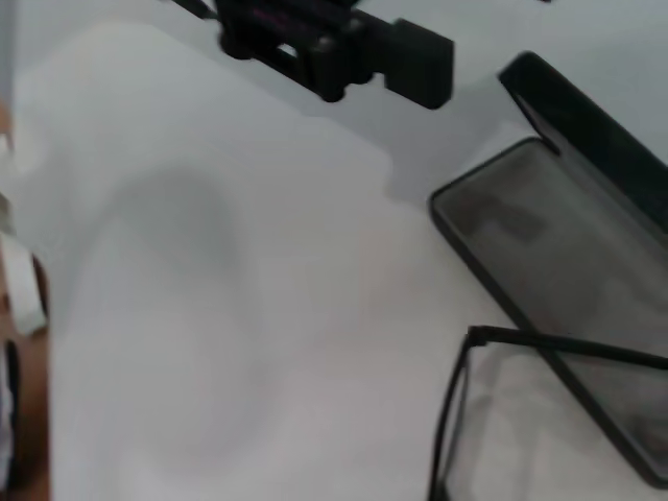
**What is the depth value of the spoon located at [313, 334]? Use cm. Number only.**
spoon not visible

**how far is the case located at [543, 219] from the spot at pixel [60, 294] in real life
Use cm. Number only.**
24.3

